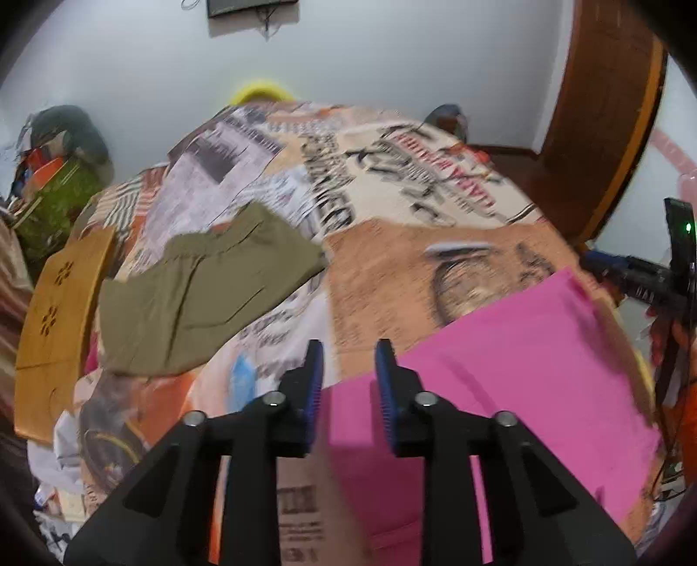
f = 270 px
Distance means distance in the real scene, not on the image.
For the log: distance between the point at (x=394, y=213) and the point at (x=187, y=150)? Answer in a sentence. The distance of the point at (x=394, y=213) from the point at (x=187, y=150) is about 48.2 cm.
Compute the depth of the point at (x=154, y=205) in camera coordinates. Tell me briefly. The point at (x=154, y=205) is at a depth of 42.7 cm.
Estimate depth: the point at (x=330, y=237). Tell me briefly. The depth of the point at (x=330, y=237) is 30.0 cm.
Which object has the greater depth, the point at (x=394, y=213) or the point at (x=151, y=408)? Answer in a sentence. Ranking the point at (x=394, y=213) and the point at (x=151, y=408) by depth, the farther comes out as the point at (x=394, y=213).
How far off is the point at (x=151, y=408) from the point at (x=154, y=205)? Answer in a sentence. The 3D distance between the point at (x=154, y=205) and the point at (x=151, y=408) comes to 41.3 cm.
Is it the case that the point at (x=187, y=150) is closer to the camera than the point at (x=498, y=102)? Return a boolean. true
What's the straight distance from the point at (x=158, y=177) over to the point at (x=498, y=102)? Answer in a sentence. A string stretched from the point at (x=158, y=177) to the point at (x=498, y=102) would measure 201.7 cm.
